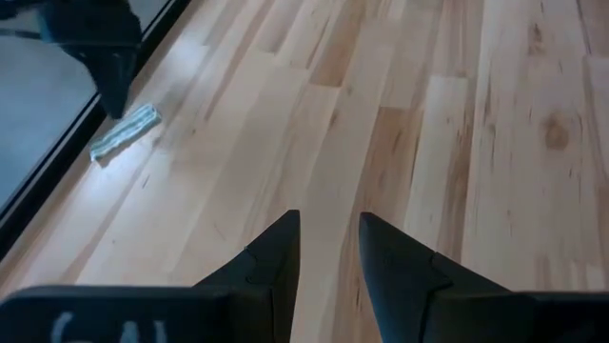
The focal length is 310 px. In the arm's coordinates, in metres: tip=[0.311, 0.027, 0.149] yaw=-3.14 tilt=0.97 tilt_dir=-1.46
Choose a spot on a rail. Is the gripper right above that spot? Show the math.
Rail: at (48, 181)
Going straight down, the gripper lands at: (351, 311)
Gap right in the picture ≈ -0.318 m
Gap up in the picture ≈ 0.139 m
Picture right, in the arm's axes = (cos(yaw), sin(yaw)) = (cos(-3.14), sin(-3.14)) = (-1.000, -0.002)
Picture up, in the arm's axes = (-sin(yaw), cos(yaw)) = (0.002, -1.000)
Move = gap right * picture right + gap up * picture up = -0.318 * (-1.000, -0.002) + 0.139 * (0.002, -1.000) = (0.318, -0.138) m
Target = tip + move = (0.311, 0.027) + (0.318, -0.138) = (0.629, -0.111) m
Distance to move = sqrt(0.318^2 + (-0.138)^2) = 0.347 m
Lined up (within 0.02 m)? 0.347 >= 0.02, so no
